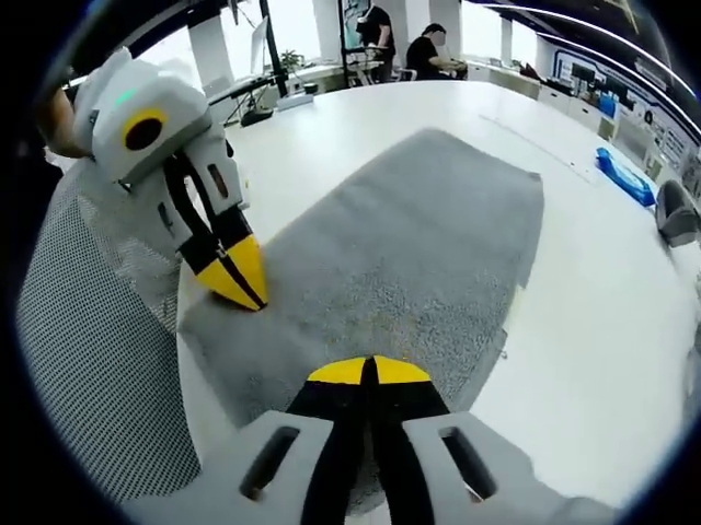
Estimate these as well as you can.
Prompt: Estimate the camera's range to the towel at 372,241.
A) 39.0 cm
B) 18.4 cm
Response: B)

Prompt: Checking: how far is the towel at 372,241 from the spot at 524,328?
A) 50.0 cm
B) 13.2 cm
C) 25.7 cm
Response: B)

Prompt: Estimate the distance from the camera to the spot at 514,413.
A) 4.2 cm
B) 9.1 cm
Response: B)

Prompt: Quick one: depth of the spot at 524,328?
A) 28.7 cm
B) 12.3 cm
C) 18.8 cm
Response: B)

Prompt: How much distance separates the camera from the spot at 292,391?
A) 11.8 cm
B) 7.1 cm
C) 4.3 cm
Response: A)

Prompt: Is it the spot at 389,317 or the spot at 344,173 that's farther from the camera?
A) the spot at 344,173
B) the spot at 389,317
Response: A)

Prompt: whether the spot at 388,189 is farther from the viewer than the spot at 271,181
A) No
B) Yes
Response: A)

Prompt: Distance of the spot at 292,391 relative to the spot at 389,317?
A) 7.6 cm
B) 12.8 cm
Response: A)

